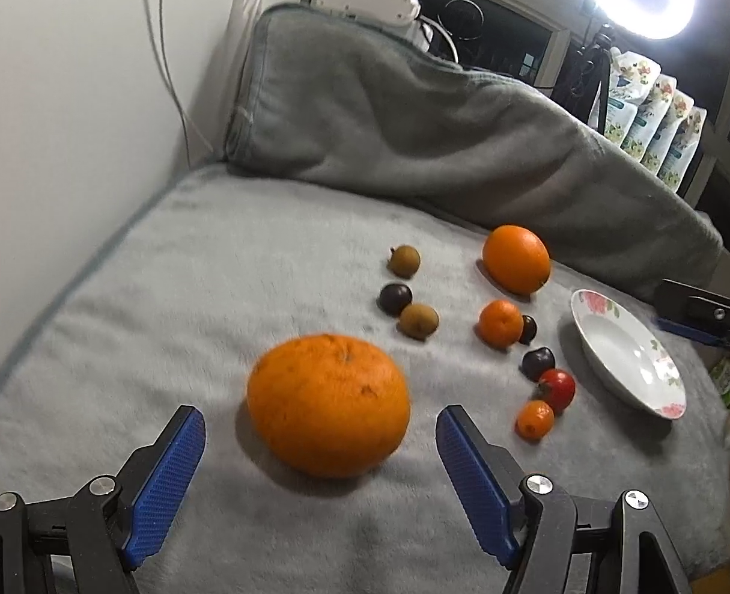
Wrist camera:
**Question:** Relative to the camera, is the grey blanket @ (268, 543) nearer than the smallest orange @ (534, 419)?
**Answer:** Yes

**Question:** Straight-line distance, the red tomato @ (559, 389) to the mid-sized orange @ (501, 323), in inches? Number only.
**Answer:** 2.7

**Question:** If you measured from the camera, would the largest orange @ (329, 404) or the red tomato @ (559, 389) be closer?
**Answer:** largest orange

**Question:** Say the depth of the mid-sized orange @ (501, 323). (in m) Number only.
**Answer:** 0.274

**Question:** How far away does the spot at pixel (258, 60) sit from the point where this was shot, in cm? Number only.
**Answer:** 34.9

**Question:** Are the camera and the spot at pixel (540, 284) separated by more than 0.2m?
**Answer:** Yes

